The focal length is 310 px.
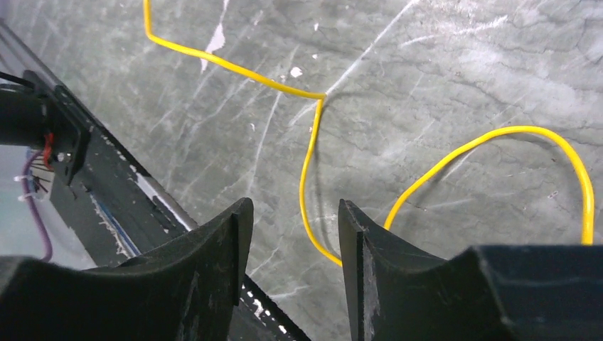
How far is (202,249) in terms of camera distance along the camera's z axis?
0.08 meters

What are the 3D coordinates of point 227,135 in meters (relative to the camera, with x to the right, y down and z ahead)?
(-0.057, -0.024, 0.222)

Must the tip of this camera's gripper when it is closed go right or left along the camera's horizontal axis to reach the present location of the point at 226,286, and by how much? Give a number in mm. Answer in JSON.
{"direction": "left", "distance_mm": 20}

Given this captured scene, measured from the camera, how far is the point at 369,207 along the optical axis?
0.541ft

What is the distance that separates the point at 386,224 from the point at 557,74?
0.10 meters

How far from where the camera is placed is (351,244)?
10.2cm

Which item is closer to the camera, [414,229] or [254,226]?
[414,229]

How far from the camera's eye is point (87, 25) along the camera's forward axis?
0.34 m

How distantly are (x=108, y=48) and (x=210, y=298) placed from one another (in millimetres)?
336

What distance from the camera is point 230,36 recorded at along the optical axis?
0.730ft

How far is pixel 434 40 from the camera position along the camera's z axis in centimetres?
14.9

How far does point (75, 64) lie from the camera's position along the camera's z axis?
0.36 meters

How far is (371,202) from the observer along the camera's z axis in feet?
0.54

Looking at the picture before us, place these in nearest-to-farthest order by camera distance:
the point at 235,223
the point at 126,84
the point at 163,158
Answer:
the point at 235,223 < the point at 163,158 < the point at 126,84

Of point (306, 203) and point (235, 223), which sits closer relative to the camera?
point (235, 223)

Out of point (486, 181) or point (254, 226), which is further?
point (254, 226)

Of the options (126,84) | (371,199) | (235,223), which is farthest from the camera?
(126,84)

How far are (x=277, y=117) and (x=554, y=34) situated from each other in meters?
0.14

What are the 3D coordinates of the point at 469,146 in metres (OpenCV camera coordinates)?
(0.074, -0.010, 0.140)

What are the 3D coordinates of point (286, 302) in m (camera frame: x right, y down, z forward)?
(-0.013, 0.083, 0.193)

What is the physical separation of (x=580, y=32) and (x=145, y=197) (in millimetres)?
308

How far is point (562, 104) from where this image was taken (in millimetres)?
122

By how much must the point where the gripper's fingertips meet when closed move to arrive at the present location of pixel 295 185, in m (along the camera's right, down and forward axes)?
(-0.001, -0.009, 0.041)

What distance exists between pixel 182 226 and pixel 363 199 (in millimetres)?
157

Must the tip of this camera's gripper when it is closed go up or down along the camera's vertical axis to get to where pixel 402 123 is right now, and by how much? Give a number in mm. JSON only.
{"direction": "up", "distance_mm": 42}

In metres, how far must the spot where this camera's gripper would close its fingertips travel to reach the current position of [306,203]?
0.04

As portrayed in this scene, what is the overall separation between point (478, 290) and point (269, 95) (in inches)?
7.28
